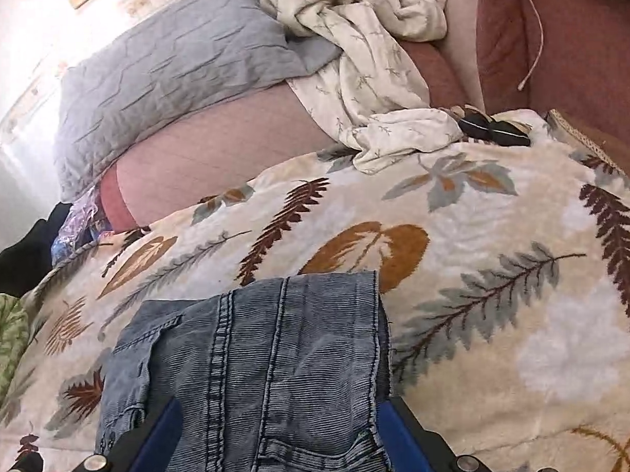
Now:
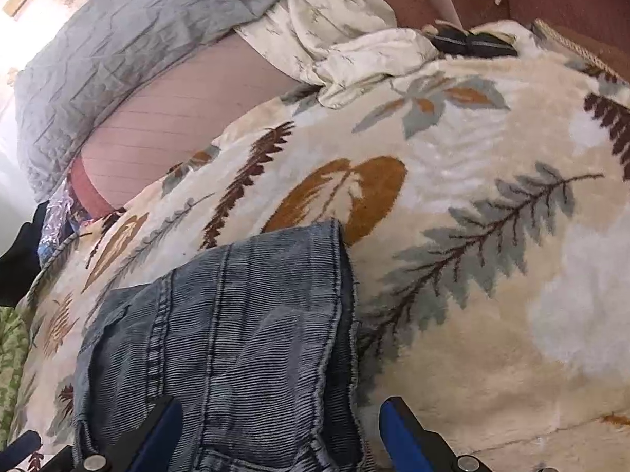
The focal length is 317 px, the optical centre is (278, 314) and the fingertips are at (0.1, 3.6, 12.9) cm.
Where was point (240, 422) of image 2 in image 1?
[297, 419]
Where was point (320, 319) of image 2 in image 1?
[367, 345]
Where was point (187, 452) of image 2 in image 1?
[248, 442]
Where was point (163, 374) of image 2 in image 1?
[226, 376]
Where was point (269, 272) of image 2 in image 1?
[320, 306]
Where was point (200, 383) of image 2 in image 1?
[260, 387]
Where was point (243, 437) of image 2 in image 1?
[301, 431]
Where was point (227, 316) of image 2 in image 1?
[287, 336]
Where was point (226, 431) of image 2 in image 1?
[286, 425]
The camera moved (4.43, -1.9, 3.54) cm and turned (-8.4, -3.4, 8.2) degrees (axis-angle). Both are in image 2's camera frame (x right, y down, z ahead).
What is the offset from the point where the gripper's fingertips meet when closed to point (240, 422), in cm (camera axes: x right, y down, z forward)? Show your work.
Match in image 1: (297, 419)
Lens distortion: small
Without the rotation = (297, 419) rotated by (8.4, 3.4, -8.2) degrees = (326, 365)
Parallax in x = 326 - 240 = 86 px
Pixels from centre = 326 - 278 = 48 px
Depth = (focal length * move right - pixels from centre * move ahead) / parallax = (317 * 4.43 - 48 * 3.54) / 86 = (1404.31 - 169.92) / 86 = 1234.39 / 86 = 14.4 cm
Right of the camera ≈ -1.8 cm
Down from the camera ≈ 5.1 cm
From the fingertips = (right, down, depth) - fingertips = (-1.8, 5.1, 14.4) - (0.1, 3.6, 12.9) = (-1.9, 1.5, 1.5) cm
If I closed now, would that point be between the fingertips? maybe
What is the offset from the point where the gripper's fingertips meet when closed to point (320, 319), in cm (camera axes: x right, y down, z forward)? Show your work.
Match in image 1: (367, 345)
Lens distortion: small
Without the rotation = (367, 345) rotated by (8.4, 3.4, -8.2) degrees = (388, 284)
Parallax in x = 388 - 320 = 68 px
Pixels from centre = 388 - 278 = 110 px
Depth = (focal length * move right - pixels from centre * move ahead) / parallax = (317 * 4.43 - 110 * 3.54) / 68 = (1404.31 - 389.4) / 68 = 1014.91 / 68 = 14.9 cm
Right of the camera = (x - centre x) * depth / focal length = (320 - 278) * 14.9 / 317 = 2.0 cm
Down from the camera = (y - centre y) * depth / focal length = (319 - 314) * 14.9 / 317 = 0.2 cm
From the fingertips = (right, down, depth) - fingertips = (2.0, 0.2, 14.9) - (0.1, 3.6, 12.9) = (1.9, -3.4, 2.0) cm
If I closed now, would that point be between the fingertips? no
